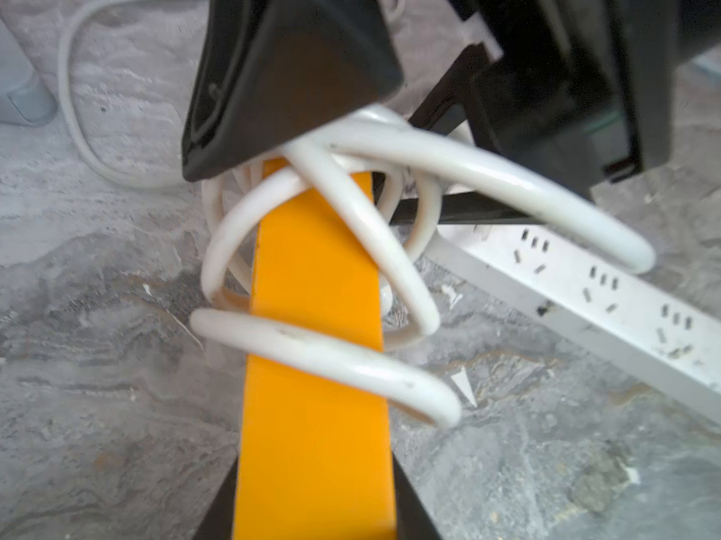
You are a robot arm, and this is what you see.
[INFO] depth to the spot at pixel (669, 292): 24.6 centimetres
[INFO] the spot at pixel (669, 292) to the spot at pixel (645, 322) straight line: 6.2 centimetres
[INFO] the spot at pixel (645, 322) depth from viewpoint: 20.4 centimetres
[INFO] the spot at pixel (450, 440) observed depth: 18.0 centimetres
[INFO] camera range to the spot at pixel (87, 11): 23.2 centimetres
[INFO] closest between the spot at pixel (502, 522) and the spot at pixel (50, 463): the spot at pixel (50, 463)
